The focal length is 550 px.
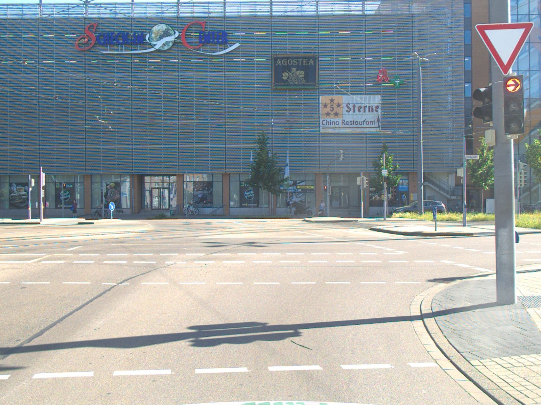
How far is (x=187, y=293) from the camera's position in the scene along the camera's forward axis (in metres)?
8.87

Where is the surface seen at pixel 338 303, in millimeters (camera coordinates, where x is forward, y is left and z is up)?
(8332, -1038, -1468)

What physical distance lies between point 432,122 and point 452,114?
242 centimetres

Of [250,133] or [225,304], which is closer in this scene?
[225,304]

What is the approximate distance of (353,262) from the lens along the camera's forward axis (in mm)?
13250

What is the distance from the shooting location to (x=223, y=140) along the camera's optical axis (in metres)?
62.4

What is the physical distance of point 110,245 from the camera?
55.2 ft

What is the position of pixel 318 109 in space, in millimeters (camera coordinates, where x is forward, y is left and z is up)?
(62674, -5502, 10224)

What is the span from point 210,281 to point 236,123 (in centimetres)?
5341

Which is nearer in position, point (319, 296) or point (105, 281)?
point (319, 296)

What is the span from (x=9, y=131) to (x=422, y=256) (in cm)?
5920

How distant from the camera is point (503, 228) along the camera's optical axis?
25.0m

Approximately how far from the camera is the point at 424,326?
6917 millimetres

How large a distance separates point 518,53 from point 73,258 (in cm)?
1070

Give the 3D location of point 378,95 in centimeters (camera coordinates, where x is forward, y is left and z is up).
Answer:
(6262, -1228, 1170)

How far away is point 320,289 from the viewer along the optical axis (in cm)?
941

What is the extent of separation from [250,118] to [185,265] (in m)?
51.3

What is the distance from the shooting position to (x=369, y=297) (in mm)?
8803

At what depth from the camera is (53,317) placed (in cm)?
692

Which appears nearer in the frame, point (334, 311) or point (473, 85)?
point (334, 311)

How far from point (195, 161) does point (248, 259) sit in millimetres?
49754

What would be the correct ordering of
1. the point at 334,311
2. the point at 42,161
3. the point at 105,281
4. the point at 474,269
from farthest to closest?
the point at 42,161 → the point at 474,269 → the point at 105,281 → the point at 334,311

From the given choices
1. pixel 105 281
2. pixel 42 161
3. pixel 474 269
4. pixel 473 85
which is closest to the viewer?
pixel 105 281
